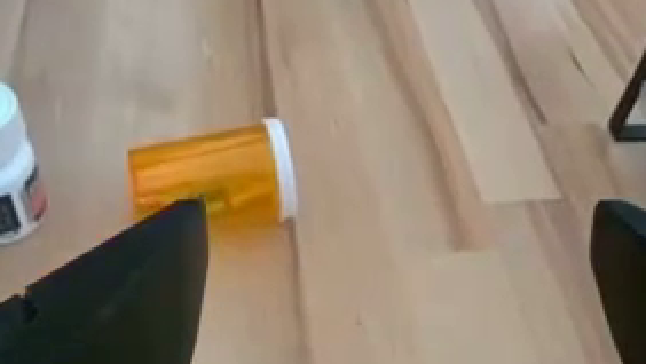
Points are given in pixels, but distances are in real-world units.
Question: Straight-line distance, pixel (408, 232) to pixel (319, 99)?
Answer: 3.7 in

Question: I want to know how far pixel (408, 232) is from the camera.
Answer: 13.7 in

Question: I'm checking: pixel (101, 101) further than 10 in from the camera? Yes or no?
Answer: yes

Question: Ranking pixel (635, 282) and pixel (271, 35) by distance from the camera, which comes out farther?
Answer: pixel (271, 35)

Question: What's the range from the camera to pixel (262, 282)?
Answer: 12.7 in

